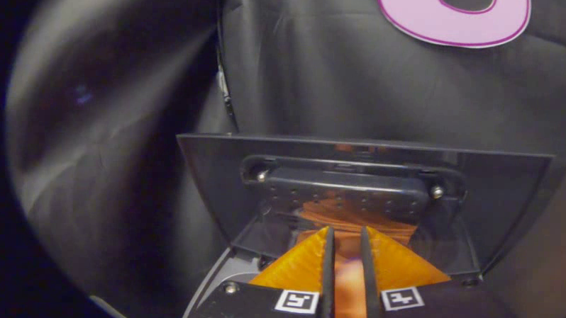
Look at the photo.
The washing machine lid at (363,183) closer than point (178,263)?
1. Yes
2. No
1
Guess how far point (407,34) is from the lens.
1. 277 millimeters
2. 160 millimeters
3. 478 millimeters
1
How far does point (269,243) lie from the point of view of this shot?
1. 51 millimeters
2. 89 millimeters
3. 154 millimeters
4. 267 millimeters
4
